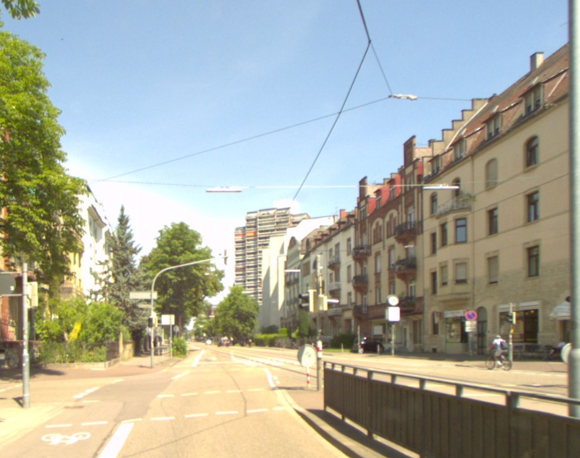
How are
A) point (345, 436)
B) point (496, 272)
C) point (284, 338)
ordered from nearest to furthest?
1. point (345, 436)
2. point (496, 272)
3. point (284, 338)

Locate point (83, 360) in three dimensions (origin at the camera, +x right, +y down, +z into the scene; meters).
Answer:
(-10.40, 6.38, 22.36)

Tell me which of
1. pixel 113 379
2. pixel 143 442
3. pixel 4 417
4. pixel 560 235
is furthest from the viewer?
pixel 560 235

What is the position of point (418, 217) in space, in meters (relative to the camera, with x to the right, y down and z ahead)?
(11.05, -0.59, 50.51)

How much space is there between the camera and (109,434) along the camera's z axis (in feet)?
26.1

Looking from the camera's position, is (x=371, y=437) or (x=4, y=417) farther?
(x=4, y=417)

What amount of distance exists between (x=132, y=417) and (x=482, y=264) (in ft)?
114

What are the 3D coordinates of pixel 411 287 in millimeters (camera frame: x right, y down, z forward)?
(11071, 5969, 50707)

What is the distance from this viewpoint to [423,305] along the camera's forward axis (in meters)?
47.7

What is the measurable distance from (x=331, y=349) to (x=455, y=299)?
23124 millimetres

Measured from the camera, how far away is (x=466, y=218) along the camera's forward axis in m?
42.2

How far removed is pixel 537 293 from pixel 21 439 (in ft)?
110

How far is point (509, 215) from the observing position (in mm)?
38177

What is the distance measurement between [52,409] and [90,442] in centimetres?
434

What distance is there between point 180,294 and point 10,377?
28.2 m

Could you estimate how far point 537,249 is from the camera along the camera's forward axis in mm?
35278

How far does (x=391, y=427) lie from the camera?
6.01 metres

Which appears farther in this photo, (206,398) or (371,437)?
(206,398)

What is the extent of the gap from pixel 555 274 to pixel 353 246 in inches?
1299

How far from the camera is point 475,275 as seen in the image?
134ft

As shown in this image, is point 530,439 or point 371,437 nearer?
point 530,439

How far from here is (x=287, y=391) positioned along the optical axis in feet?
52.3

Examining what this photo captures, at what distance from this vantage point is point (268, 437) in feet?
28.1
